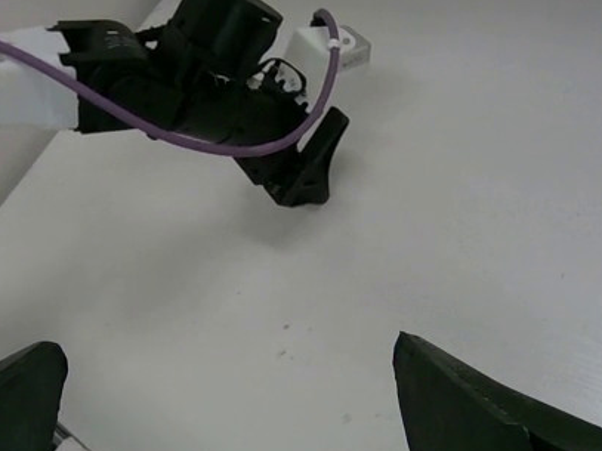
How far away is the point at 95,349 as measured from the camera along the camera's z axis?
2.050ft

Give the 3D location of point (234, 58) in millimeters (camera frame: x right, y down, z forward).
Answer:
(-50, -123, 441)

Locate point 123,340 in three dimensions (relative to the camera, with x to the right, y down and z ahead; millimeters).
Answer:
(-194, 126, 617)

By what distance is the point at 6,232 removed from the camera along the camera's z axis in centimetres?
79.4

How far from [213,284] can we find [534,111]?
35.8cm

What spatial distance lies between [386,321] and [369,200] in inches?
5.29

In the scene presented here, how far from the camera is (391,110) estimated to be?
652 mm

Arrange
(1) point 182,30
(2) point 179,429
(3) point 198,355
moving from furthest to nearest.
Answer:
1. (3) point 198,355
2. (2) point 179,429
3. (1) point 182,30

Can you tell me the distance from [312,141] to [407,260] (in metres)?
0.140

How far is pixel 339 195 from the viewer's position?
0.616 meters

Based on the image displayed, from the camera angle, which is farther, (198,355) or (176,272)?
(176,272)

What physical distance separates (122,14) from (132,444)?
0.695m

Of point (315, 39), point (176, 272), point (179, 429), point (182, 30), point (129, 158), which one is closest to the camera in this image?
point (182, 30)

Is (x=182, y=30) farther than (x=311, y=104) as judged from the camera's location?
No

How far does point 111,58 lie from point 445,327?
13.28 inches

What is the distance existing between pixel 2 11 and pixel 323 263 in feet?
1.937

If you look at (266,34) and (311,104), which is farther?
(311,104)

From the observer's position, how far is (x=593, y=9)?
62.6 cm

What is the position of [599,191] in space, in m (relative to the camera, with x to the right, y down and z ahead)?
(0.251, -0.028, 0.519)

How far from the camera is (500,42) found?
64.8 centimetres

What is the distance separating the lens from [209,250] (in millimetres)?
640

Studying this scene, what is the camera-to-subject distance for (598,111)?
56.1 cm

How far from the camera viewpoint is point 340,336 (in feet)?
1.742
